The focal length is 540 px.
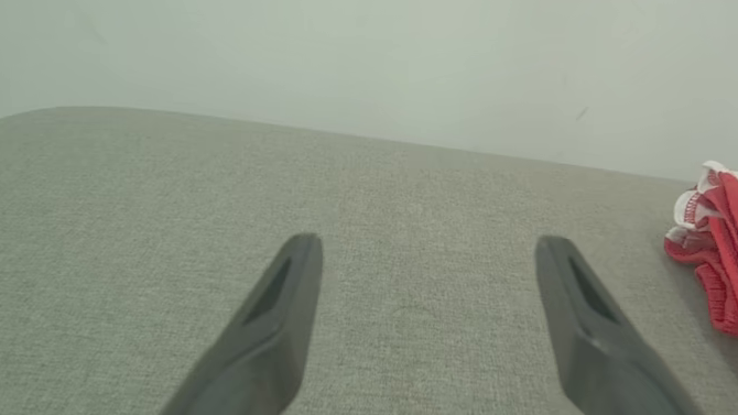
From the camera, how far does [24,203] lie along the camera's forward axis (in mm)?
336

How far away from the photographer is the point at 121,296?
26.8 centimetres

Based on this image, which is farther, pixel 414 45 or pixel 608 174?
pixel 414 45

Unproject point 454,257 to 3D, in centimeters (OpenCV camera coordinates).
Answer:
(5.0, 2.8, 31.0)

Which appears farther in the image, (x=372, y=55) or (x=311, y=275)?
(x=372, y=55)

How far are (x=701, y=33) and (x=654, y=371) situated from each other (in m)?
0.66

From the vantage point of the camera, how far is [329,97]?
2.126 feet

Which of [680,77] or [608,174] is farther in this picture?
[680,77]

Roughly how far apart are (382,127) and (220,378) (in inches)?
23.69

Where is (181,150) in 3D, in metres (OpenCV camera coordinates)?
(-0.139, -0.043, 0.413)

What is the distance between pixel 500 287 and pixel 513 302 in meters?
0.01

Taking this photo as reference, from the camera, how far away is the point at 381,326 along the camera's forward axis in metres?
0.26

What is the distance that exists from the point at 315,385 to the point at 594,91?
1.760ft

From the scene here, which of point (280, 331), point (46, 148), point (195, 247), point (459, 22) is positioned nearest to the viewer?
point (280, 331)

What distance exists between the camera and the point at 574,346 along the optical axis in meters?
0.08

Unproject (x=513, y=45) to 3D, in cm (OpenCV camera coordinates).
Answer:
(16.7, -18.7, 60.5)

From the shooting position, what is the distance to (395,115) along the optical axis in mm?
654

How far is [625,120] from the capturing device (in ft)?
2.10

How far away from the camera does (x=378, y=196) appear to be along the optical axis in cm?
36.4

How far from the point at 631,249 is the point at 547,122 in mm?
342

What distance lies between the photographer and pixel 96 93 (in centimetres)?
66.4

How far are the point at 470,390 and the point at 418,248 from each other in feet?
0.33

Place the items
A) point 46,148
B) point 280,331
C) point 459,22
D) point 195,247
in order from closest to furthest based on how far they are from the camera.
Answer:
point 280,331 → point 195,247 → point 46,148 → point 459,22
